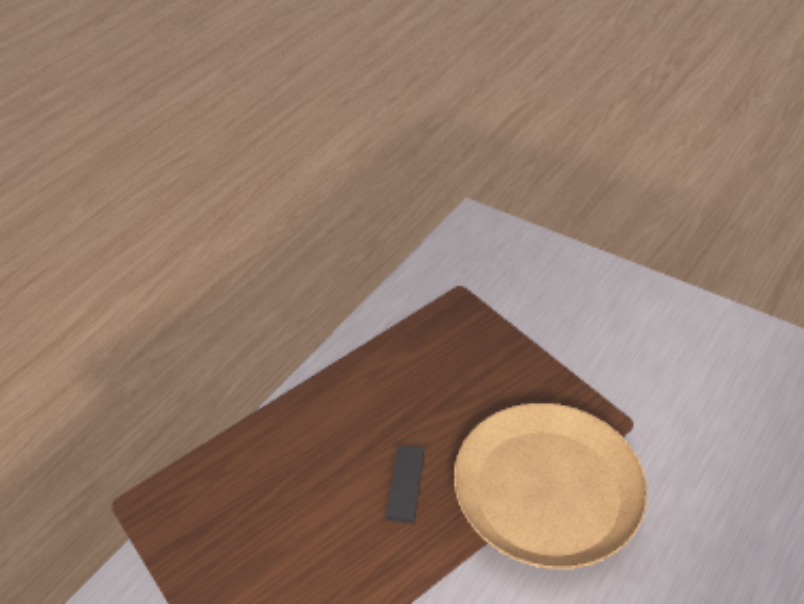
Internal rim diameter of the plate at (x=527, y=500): 20.8 cm
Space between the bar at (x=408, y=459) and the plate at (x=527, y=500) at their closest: 4.2 cm
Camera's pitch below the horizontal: 46 deg
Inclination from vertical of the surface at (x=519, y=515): 90 deg
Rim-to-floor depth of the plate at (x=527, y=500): 2.3 cm
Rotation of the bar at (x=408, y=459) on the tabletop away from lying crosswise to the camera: 82 deg
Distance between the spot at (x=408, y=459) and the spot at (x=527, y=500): 14.4 cm
